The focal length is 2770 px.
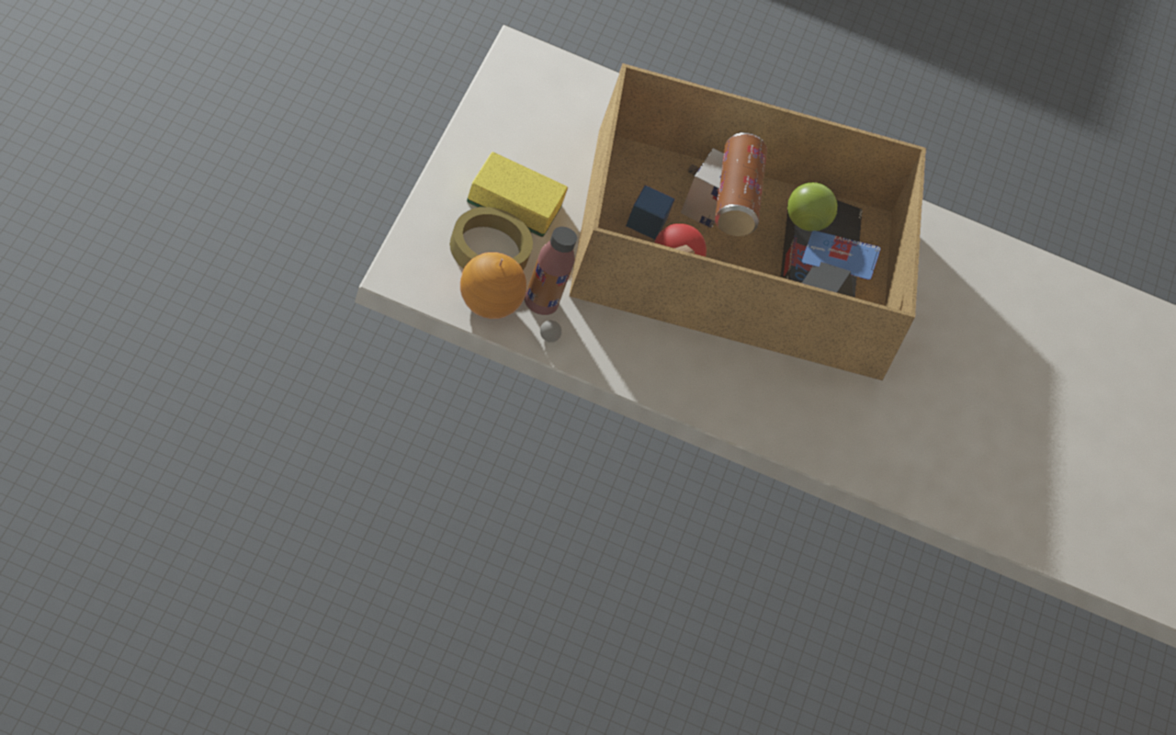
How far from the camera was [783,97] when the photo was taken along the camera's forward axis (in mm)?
4836

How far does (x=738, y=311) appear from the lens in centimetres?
333.4

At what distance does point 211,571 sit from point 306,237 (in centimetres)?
67.4

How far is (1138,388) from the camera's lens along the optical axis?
349.4cm

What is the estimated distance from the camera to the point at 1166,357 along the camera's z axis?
3543mm

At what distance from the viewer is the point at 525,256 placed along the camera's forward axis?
3341 mm

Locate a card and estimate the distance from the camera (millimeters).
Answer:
[842, 254], 3379 millimeters

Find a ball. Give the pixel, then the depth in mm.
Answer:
[550,331], 3274 mm

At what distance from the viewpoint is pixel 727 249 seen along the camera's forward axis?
11.373 ft

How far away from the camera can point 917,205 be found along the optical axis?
3.44 metres

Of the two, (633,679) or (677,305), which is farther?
(633,679)

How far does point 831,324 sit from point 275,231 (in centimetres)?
128.2

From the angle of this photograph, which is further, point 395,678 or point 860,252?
point 395,678

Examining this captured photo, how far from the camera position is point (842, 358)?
337.1cm

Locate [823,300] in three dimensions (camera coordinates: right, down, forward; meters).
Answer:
(0.281, -0.080, 3.302)

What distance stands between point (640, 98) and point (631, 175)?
0.322ft

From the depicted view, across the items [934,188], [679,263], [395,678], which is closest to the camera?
[679,263]

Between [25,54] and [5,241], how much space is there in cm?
40.9

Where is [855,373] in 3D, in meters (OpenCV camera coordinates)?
(0.328, 0.007, 3.387)
